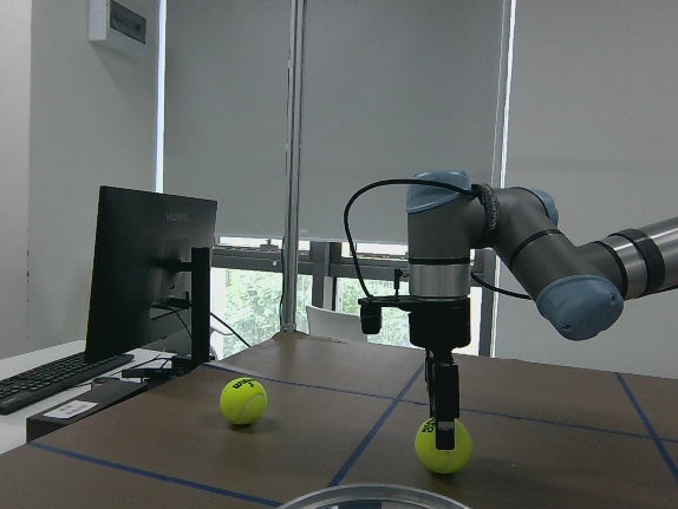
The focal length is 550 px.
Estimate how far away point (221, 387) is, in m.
0.959
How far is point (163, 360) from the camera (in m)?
1.362
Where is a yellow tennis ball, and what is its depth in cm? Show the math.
Pixel: (242, 402)
Opposite edges: (243, 377), (243, 424)
Size in the image = 424 - 377 = 47 px
Real size ≈ 6.6 cm
Distance = focal length · real size / size in the image = 550 · 6.6 / 47 = 77.2 cm
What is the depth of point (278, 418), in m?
0.828
